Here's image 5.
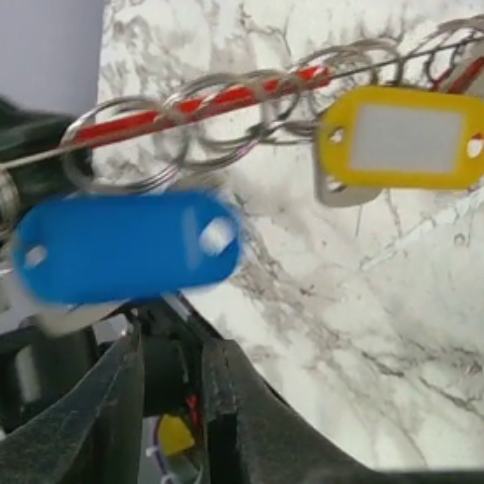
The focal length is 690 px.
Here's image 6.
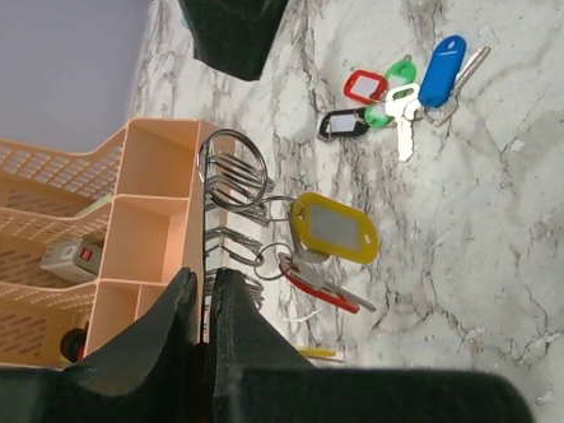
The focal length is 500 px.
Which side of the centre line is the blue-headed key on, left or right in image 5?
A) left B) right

A

